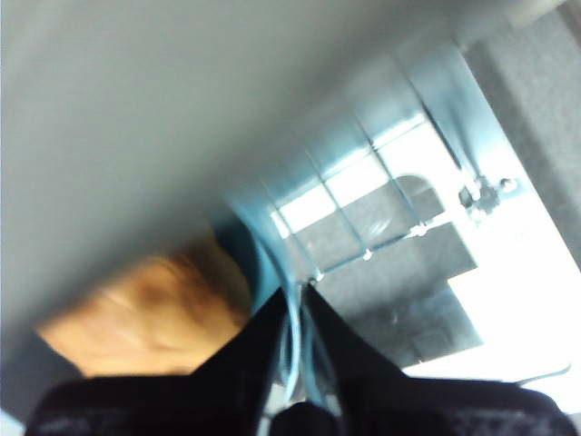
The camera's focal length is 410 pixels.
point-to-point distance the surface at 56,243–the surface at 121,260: 0.02 m
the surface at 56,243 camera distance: 0.14 m
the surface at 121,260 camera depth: 0.14 m
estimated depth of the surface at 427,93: 0.20 m
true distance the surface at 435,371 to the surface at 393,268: 0.07 m
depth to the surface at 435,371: 0.26 m
